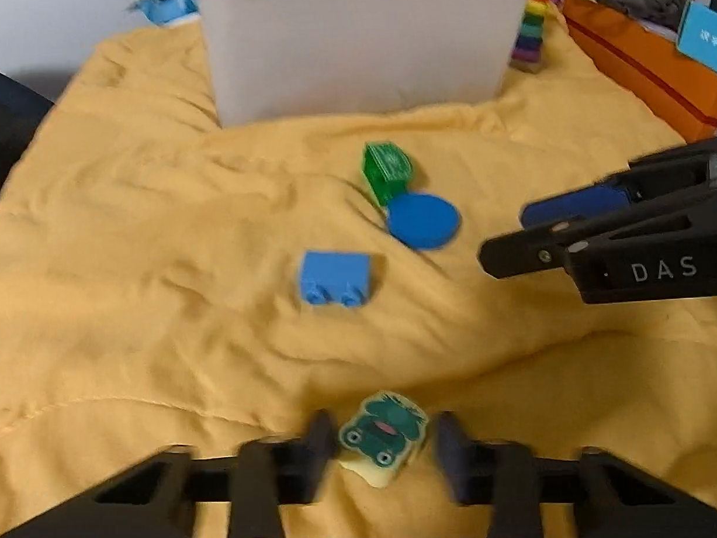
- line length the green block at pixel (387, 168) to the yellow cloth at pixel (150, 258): 13.4 centimetres
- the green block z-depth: 22.6 centimetres
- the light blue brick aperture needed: 3.1 centimetres
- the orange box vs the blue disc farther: The orange box
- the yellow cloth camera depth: 19.6 centimetres
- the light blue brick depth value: 18.4 centimetres
